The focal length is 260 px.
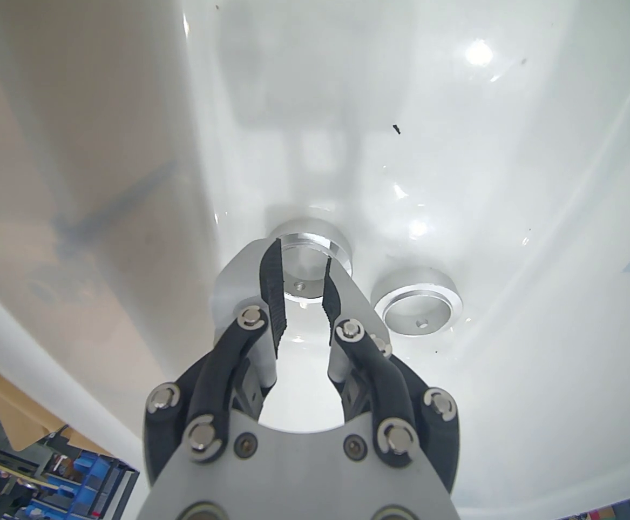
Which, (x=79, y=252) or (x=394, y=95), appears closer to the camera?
(x=79, y=252)

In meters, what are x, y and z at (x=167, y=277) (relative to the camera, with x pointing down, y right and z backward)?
(0.008, -0.069, -0.116)

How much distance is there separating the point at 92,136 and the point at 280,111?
0.068m

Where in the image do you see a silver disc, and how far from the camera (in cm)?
[309,242], 13.3 cm

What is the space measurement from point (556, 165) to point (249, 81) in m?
0.134

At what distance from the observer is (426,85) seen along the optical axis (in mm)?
98

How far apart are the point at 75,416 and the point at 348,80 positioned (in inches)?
5.84

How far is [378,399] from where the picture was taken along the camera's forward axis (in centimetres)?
6.8

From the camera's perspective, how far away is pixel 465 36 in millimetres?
88

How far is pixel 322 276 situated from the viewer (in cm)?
15.4

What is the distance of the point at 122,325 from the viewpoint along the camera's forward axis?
0.088m

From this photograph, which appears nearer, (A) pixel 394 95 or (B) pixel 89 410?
(B) pixel 89 410

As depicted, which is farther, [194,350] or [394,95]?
[194,350]

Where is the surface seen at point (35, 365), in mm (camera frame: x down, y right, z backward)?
(27, -72, -57)

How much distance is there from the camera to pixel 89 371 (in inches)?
2.91

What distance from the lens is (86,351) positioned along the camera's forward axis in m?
0.073

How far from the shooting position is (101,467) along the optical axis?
11.978 ft

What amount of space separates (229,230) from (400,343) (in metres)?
0.144
